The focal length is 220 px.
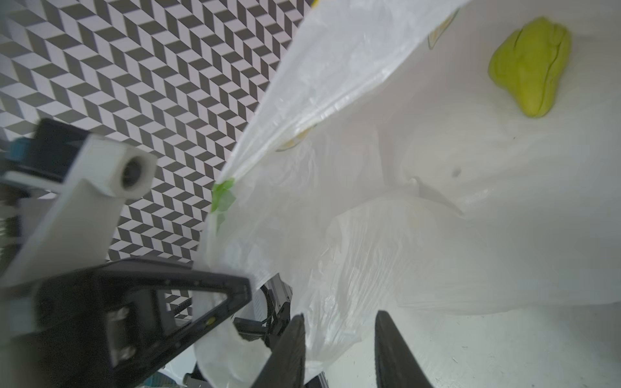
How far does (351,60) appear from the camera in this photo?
74 mm

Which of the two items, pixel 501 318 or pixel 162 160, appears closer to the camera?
pixel 501 318

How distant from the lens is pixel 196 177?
497 millimetres

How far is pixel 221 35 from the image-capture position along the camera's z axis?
43.3cm

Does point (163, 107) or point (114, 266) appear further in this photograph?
point (163, 107)

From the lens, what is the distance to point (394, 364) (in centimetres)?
5.9

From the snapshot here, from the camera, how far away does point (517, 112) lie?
250mm

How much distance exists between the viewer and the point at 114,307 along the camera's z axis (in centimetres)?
11.6

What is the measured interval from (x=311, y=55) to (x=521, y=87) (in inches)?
11.37

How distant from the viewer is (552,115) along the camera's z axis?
0.23 m

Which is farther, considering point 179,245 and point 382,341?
point 179,245

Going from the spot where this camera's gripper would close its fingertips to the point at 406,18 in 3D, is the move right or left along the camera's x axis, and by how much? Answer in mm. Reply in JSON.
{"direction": "right", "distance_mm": 28}

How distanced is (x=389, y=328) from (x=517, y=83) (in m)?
0.31

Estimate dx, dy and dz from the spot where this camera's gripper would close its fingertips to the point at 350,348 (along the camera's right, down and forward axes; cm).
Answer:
(4.3, 13.0, 17.7)

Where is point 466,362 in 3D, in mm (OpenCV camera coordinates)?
(135, 142, 195)

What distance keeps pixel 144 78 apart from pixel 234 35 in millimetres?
188

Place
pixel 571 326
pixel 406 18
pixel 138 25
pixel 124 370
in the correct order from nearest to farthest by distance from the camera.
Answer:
pixel 406 18
pixel 124 370
pixel 571 326
pixel 138 25

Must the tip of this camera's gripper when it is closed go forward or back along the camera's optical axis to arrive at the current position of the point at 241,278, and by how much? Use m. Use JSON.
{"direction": "forward", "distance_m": 0.057}

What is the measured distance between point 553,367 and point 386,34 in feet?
0.80

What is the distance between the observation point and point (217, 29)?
42.7 cm

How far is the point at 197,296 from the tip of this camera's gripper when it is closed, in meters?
0.10

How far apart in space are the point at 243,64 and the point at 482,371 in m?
0.57

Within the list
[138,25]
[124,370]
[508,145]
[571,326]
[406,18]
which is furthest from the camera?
[138,25]

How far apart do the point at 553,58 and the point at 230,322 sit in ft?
1.27

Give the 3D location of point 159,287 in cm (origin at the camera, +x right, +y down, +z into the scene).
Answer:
(-9.2, 5.2, 12.8)

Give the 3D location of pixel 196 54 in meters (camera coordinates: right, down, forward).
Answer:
(-0.235, -0.257, 0.426)

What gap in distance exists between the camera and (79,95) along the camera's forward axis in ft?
1.22
